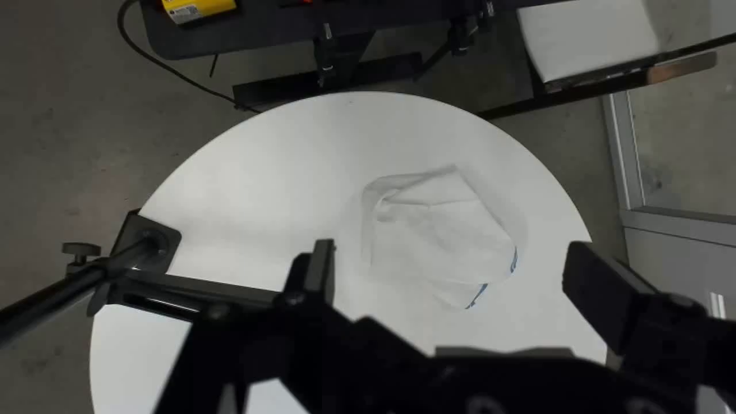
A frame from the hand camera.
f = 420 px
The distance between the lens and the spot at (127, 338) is 672mm.
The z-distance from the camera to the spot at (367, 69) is 1473mm.
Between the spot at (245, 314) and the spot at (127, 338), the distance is 686mm.
